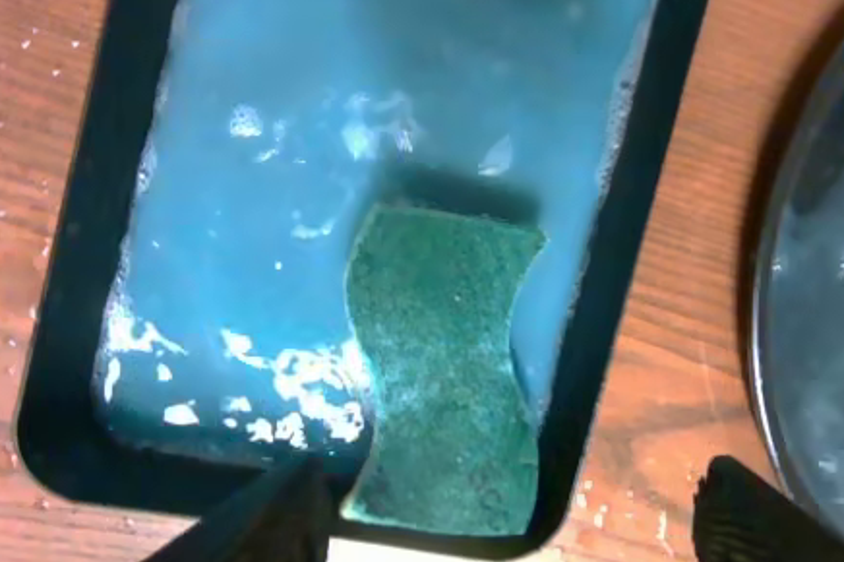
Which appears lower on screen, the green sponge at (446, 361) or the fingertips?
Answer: the fingertips
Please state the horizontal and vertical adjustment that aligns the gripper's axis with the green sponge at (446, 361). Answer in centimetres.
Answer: left 2.5 cm, down 6.1 cm
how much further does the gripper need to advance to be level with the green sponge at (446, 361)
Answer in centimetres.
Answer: ~12.2 cm
